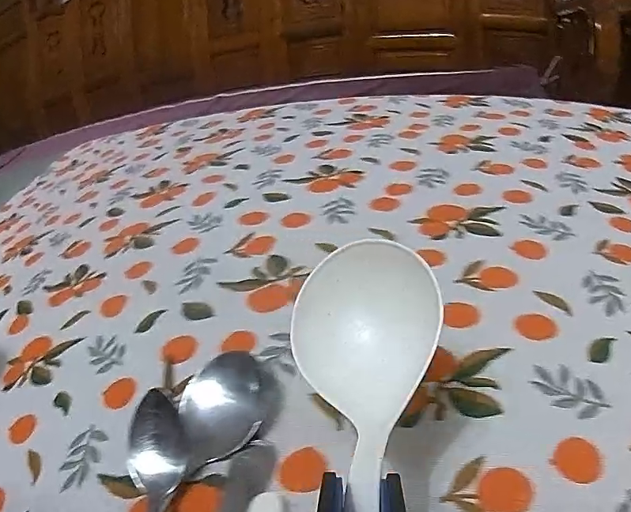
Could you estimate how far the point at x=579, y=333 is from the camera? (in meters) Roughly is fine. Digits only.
0.21
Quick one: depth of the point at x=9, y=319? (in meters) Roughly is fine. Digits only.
0.33
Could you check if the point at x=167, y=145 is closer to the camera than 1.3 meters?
yes
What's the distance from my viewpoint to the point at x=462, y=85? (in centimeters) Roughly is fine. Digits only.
97
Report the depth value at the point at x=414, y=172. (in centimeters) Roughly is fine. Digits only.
38
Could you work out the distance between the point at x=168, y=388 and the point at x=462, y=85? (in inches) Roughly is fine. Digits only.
37
